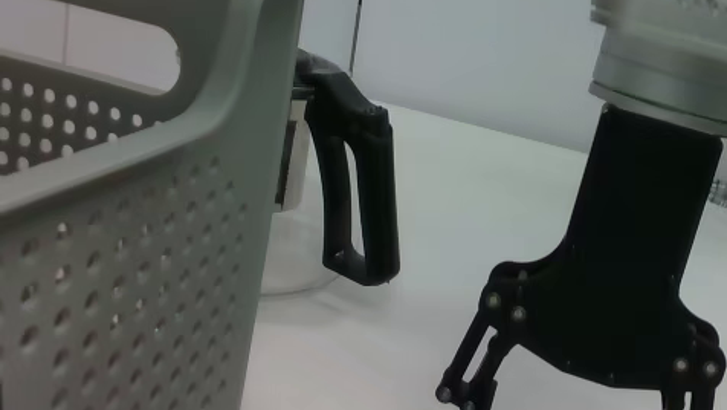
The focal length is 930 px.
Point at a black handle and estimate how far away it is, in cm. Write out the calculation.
Location: (344, 118)
Endpoints: (339, 68), (369, 285)
Apparent size = sqrt((369 - 339)^2 + (285 - 68)^2) = 219 px
True size: about 11.2 cm
Distance = focal length * true size / apparent size = 930 * 11.2 / 219 = 47.6 cm
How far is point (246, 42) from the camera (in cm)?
24.5
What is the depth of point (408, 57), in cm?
90.8
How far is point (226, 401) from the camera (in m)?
0.309
